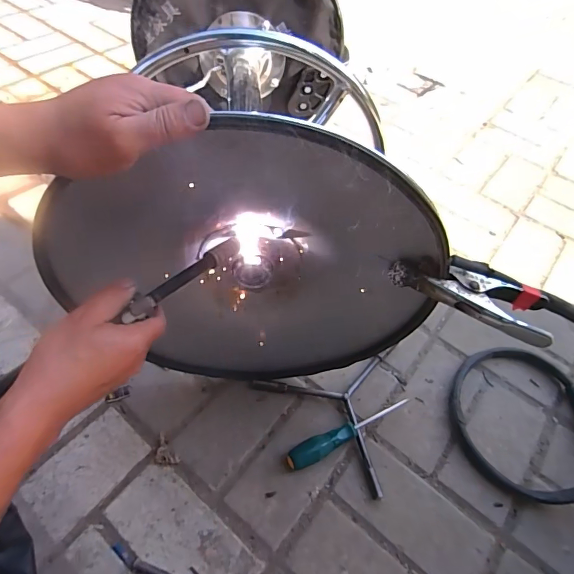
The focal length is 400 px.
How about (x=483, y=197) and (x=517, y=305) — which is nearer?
(x=517, y=305)

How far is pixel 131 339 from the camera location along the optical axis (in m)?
0.323

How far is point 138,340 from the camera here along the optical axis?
32.8 centimetres

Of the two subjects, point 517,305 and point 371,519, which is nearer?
point 517,305

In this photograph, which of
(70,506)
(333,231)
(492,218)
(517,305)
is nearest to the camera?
(333,231)

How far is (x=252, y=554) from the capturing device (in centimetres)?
46.7

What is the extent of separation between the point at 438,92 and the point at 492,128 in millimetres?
196

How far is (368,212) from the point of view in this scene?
0.354m

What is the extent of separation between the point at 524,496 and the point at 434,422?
13.2cm

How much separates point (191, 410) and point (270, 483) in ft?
0.478

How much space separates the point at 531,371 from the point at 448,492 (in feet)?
0.775

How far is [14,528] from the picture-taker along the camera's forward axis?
401 mm

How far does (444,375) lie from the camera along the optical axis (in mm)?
610

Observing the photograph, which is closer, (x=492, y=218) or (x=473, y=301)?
(x=473, y=301)

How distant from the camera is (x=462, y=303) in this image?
0.403 m

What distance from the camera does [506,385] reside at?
0.610 meters

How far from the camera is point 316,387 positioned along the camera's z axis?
588 mm

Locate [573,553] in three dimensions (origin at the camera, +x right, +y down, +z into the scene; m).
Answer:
(0.341, 0.317, 0.477)

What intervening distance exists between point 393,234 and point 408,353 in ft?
1.026

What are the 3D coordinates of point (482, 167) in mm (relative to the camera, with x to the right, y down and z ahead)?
(450, -274, 925)

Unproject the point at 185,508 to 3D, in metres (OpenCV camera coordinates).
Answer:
(-0.123, 0.268, 0.488)

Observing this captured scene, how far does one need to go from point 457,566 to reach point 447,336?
0.317m

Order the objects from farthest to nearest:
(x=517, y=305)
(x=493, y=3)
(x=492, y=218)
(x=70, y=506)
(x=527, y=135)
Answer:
1. (x=493, y=3)
2. (x=527, y=135)
3. (x=492, y=218)
4. (x=70, y=506)
5. (x=517, y=305)
